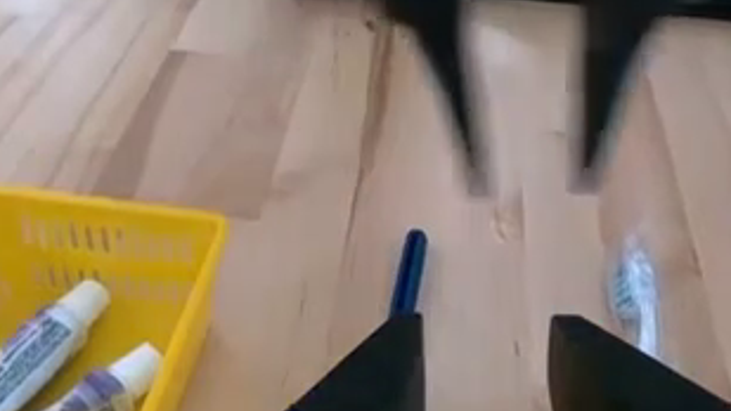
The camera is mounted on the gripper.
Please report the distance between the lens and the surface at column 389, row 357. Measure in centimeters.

9.0 centimetres.

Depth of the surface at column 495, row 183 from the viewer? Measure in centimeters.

43.1 centimetres.

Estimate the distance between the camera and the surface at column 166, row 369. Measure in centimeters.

26.8 centimetres.

